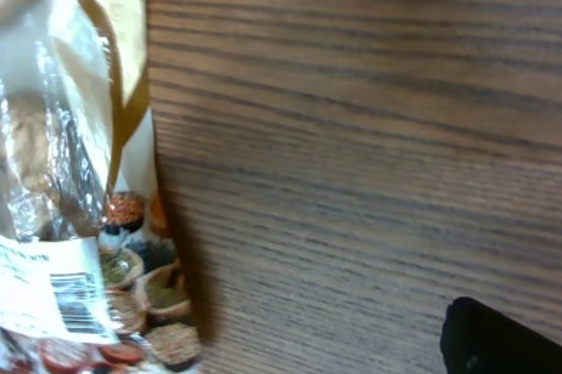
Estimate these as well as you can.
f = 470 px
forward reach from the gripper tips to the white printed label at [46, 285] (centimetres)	5
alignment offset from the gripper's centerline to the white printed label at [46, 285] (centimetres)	6 left; 4 down
